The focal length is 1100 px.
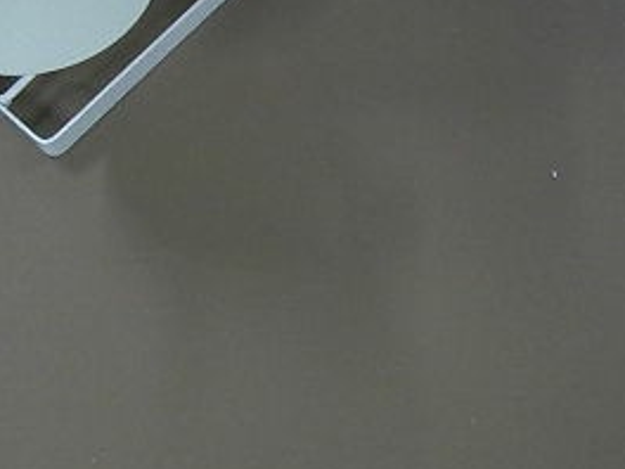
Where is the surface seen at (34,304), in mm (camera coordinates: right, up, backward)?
(-92, -23, -373)

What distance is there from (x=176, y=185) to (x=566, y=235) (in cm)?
13.5

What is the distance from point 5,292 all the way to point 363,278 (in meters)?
0.119

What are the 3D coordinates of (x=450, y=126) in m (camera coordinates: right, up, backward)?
(0.049, 0.038, -0.383)

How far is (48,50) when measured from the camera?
12.04 inches

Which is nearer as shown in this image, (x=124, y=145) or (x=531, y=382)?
(x=531, y=382)

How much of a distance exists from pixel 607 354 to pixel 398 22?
0.137m

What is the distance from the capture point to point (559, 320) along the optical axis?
0.366 metres

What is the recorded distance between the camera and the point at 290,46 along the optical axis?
0.391 m

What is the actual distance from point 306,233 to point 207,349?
5.1 centimetres

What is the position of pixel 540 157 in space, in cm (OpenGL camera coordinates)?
(8.0, 2.7, -37.9)

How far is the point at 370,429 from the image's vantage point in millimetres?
360

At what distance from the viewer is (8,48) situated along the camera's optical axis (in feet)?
0.997

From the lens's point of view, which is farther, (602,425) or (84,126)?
(84,126)

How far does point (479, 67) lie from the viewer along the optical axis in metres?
0.387

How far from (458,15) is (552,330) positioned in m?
0.117

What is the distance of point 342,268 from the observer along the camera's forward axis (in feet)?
1.222

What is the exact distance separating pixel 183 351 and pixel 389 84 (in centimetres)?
11.7

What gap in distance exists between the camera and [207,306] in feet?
1.218

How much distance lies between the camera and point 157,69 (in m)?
0.391

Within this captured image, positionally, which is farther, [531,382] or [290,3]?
[290,3]
